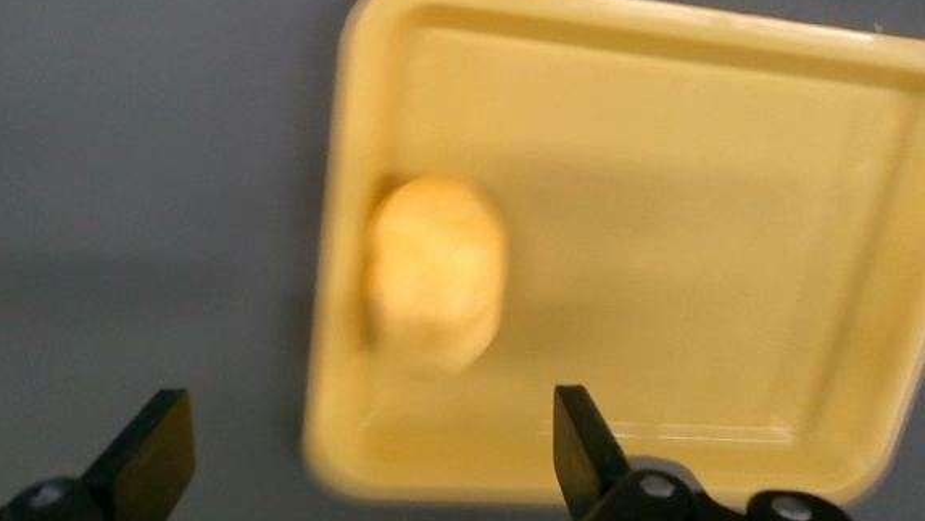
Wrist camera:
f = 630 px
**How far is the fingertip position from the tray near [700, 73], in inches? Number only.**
9.9

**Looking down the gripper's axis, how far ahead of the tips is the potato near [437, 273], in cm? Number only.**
11.2

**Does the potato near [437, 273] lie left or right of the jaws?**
right

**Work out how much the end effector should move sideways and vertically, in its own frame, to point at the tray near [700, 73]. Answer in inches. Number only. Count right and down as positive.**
6.1, -4.3

